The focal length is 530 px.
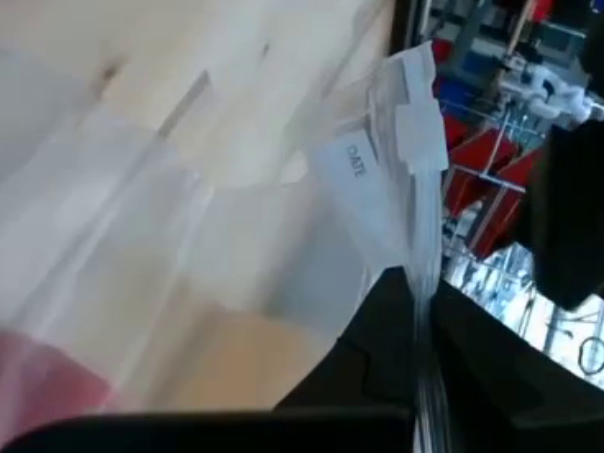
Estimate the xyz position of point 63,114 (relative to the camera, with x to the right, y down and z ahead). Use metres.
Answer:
(-0.091, -0.043, 0.212)

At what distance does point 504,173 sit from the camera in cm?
298.9

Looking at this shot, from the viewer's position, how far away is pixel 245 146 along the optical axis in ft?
1.249

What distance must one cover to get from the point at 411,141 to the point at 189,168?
0.224m

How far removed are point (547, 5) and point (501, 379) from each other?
4.198 meters

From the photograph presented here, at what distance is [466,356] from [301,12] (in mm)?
342

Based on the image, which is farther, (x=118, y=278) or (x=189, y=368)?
(x=189, y=368)

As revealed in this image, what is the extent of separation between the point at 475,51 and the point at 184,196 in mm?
3557

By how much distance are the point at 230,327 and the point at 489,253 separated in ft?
10.969

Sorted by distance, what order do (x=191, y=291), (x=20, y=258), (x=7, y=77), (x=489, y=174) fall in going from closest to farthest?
(x=7, y=77) < (x=20, y=258) < (x=191, y=291) < (x=489, y=174)

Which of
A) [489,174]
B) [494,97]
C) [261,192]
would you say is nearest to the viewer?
[261,192]

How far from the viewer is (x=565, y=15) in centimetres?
369.6

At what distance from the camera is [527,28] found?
3.490 metres

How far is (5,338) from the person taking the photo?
23.9cm

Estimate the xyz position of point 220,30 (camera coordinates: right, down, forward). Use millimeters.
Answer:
(-43, -105, 285)

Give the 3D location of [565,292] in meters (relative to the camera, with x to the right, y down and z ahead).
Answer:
(0.062, 0.016, 0.119)

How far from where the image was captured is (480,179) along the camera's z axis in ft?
9.900

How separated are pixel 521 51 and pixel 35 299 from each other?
374.5cm

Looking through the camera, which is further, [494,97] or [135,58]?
[494,97]

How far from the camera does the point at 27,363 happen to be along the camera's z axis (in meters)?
0.260

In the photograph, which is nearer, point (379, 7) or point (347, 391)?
point (347, 391)

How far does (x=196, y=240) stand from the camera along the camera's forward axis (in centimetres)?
37.0

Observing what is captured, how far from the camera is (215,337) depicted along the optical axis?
438mm
